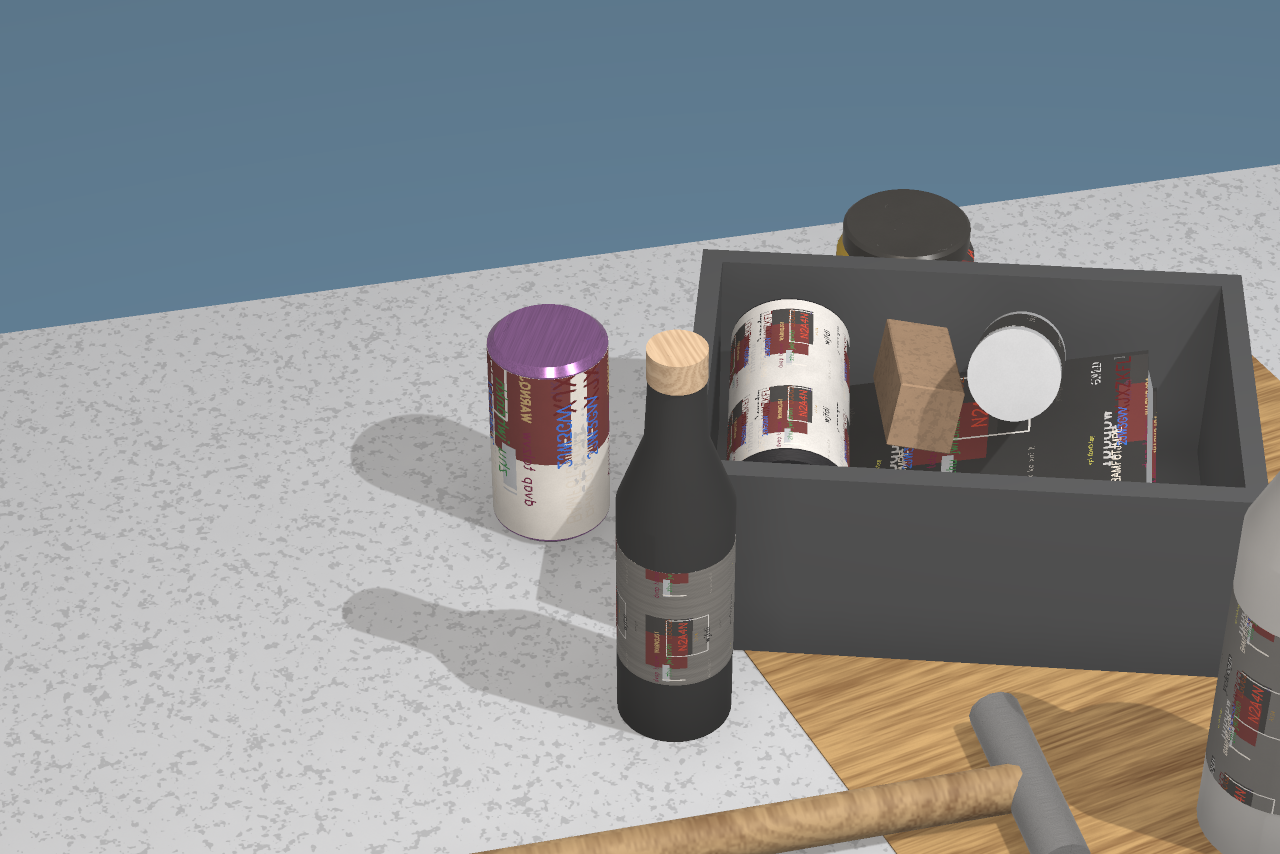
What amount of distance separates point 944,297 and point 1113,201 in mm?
305

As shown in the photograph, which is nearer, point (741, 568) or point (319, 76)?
point (741, 568)

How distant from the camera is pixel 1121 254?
6.150 ft

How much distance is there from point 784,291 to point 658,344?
26.7 centimetres

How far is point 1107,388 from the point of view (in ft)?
5.309

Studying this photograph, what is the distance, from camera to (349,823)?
58.41 inches

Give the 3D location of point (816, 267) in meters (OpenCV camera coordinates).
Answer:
(0.099, -0.089, 1.654)

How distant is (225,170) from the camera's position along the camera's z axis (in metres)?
3.468

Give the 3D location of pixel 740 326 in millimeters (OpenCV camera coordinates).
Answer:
(56, -56, 1641)

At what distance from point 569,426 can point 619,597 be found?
14.1 centimetres

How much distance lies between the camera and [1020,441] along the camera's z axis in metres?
1.607

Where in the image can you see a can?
(549, 422)

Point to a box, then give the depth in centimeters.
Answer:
(918, 386), 155.4 centimeters

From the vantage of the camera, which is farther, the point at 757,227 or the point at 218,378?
the point at 757,227

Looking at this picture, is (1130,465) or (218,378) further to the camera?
(218,378)

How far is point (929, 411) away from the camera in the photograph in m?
1.561

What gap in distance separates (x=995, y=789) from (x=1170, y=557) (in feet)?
0.511

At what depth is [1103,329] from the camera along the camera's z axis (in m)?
1.664

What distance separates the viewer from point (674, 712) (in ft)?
4.973
